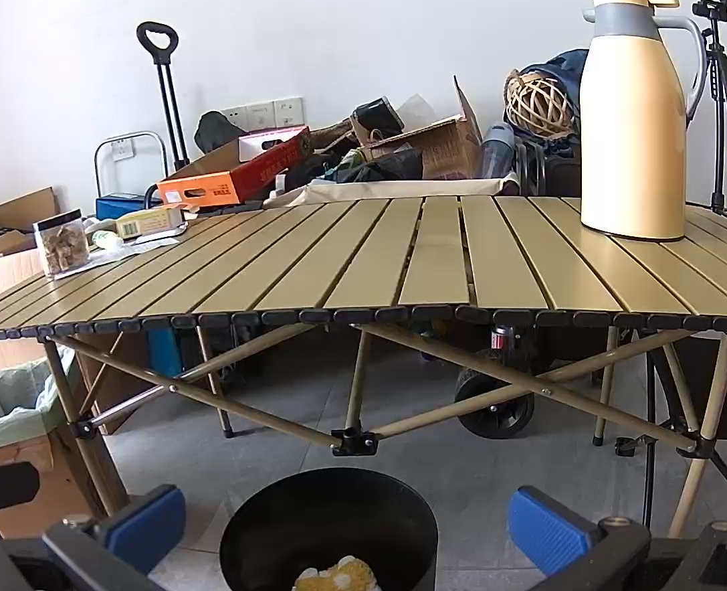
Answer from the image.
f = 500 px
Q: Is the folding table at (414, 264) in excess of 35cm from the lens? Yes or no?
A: yes
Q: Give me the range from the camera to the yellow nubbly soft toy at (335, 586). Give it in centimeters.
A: It's 52.1cm away.
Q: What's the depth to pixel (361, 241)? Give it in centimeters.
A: The depth is 59.6cm.
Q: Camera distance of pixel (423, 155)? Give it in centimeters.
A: Somewhere near 102.9cm.
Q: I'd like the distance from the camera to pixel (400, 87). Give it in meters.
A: Approximately 1.348m.
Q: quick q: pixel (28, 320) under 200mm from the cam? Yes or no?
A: no
